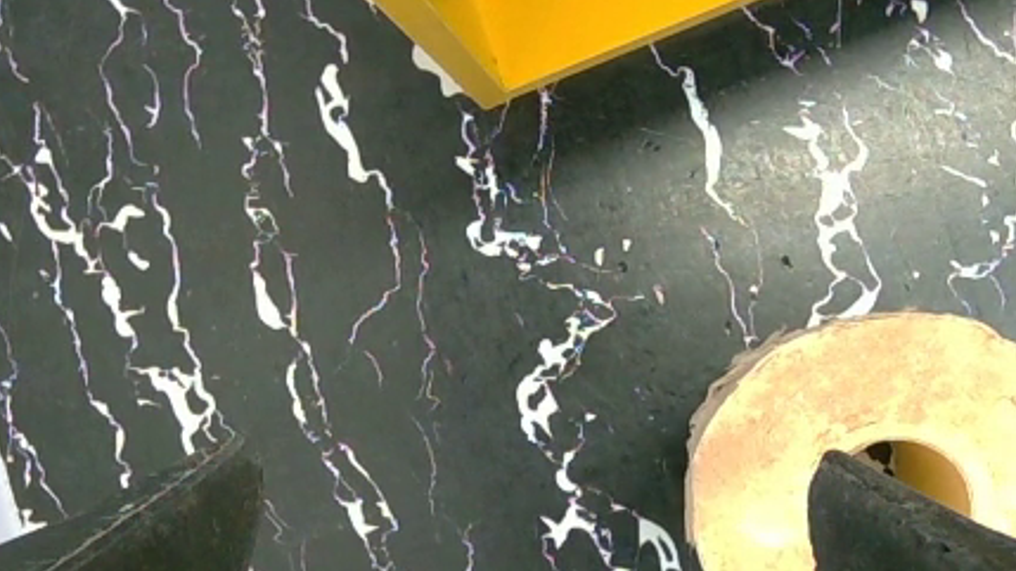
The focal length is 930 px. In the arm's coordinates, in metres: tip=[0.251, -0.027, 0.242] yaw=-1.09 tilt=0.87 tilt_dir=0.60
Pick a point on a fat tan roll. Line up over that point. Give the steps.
Fat tan roll: pixel (912, 380)
Spot straight below the gripper: (620, 386)
Gap right in the image ≈ 0.088 m
Gap up in the image ≈ 0.008 m
Image right, in the arm's axes = (cos(yaw), sin(yaw)) = (cos(-1.09), sin(-1.09)) = (0.462, -0.887)
Image up, in the arm's axes = (-sin(yaw), cos(yaw)) = (0.887, 0.462)
Move = gap right × image right + gap up × image up = 0.088 × (0.462, -0.887) + 0.008 × (0.887, 0.462) = (0.048, -0.074) m
New position = tip + move = (0.251, -0.027) + (0.048, -0.074) = (0.299, -0.101) m
Distance to move = √(0.048² + (-0.074)²) = 0.088 m
Lined up already (within 0.02 m)? 0.088 ≥ 0.02, so no
